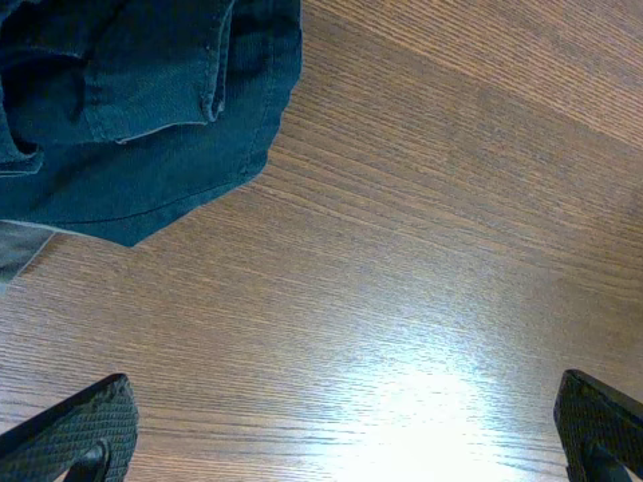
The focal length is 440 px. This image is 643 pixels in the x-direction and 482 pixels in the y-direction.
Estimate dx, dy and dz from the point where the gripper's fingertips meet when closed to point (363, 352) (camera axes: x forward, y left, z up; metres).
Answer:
(0.193, -0.023, -0.040)

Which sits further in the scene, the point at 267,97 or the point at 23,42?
the point at 267,97

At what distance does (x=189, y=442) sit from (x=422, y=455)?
16.8cm

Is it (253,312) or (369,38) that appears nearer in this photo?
(369,38)

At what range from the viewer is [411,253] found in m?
0.28

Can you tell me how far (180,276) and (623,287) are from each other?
32.0 cm

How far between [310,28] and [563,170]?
0.617ft

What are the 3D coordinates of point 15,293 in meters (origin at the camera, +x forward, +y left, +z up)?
(0.238, 0.161, -0.028)

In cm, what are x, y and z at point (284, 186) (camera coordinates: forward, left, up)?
(25.0, 2.1, 3.1)

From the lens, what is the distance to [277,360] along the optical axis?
0.911ft

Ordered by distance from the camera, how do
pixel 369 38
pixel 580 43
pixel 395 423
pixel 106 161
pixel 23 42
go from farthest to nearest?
pixel 395 423
pixel 580 43
pixel 369 38
pixel 106 161
pixel 23 42

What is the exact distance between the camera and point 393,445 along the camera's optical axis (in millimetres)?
313

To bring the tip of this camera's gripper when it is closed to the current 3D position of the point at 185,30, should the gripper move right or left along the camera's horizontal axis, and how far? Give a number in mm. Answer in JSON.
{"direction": "left", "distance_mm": 43}

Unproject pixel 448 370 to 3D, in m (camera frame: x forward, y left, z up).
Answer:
(0.305, -0.091, -0.093)

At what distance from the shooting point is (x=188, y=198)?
0.616ft

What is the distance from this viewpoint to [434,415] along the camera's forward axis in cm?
31.4

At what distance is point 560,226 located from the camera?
293mm

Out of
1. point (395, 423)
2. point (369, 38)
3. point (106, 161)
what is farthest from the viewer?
point (395, 423)

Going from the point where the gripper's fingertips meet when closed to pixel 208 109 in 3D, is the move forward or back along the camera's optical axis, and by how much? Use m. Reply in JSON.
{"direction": "forward", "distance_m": 0.038}

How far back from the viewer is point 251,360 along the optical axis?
27.4 cm

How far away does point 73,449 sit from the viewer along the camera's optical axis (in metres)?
0.08

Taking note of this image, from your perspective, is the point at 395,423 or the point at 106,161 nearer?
the point at 106,161

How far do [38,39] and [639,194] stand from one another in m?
0.36

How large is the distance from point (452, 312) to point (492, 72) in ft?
0.51

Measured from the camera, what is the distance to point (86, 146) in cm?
15.8

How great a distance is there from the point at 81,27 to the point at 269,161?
0.398ft

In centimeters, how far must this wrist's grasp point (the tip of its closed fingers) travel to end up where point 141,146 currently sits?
11.9
